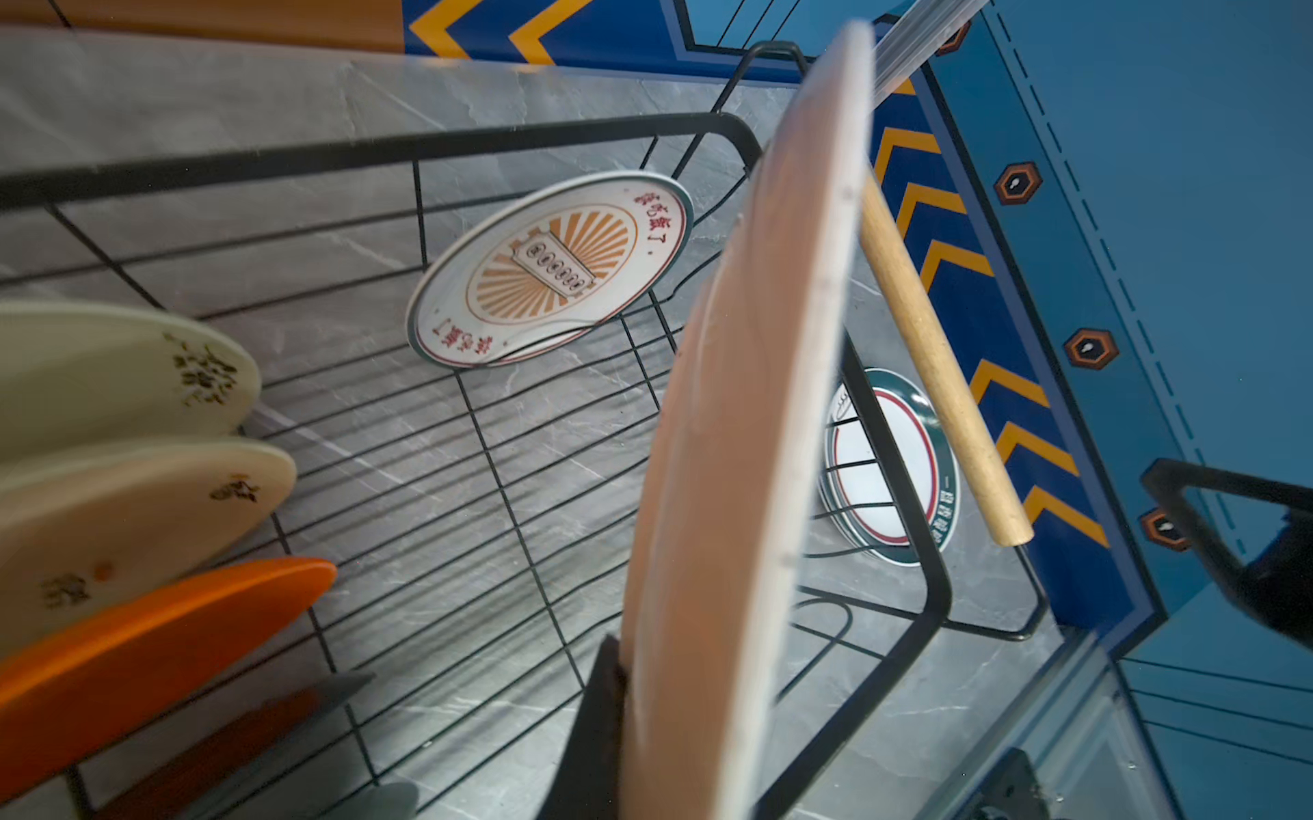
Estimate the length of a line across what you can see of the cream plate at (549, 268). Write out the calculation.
Physical span ≈ 17.1 cm
Edge pixels: (414, 346), (684, 190)
Span in pixels = √((684 − 414)² + (346 − 190)²) = 312 px
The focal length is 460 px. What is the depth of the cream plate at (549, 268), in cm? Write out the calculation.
Distance from the camera = focal length × physical span / span in pixels = 460 × 17.1 / 312 = 25.2 cm
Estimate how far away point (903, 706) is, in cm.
43.0
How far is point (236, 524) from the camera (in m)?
0.252
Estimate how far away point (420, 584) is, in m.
0.294
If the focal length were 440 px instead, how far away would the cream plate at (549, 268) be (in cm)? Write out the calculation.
Distance from the camera = focal length × physical span / span in pixels = 440 × 17.1 / 312 = 24.1 cm
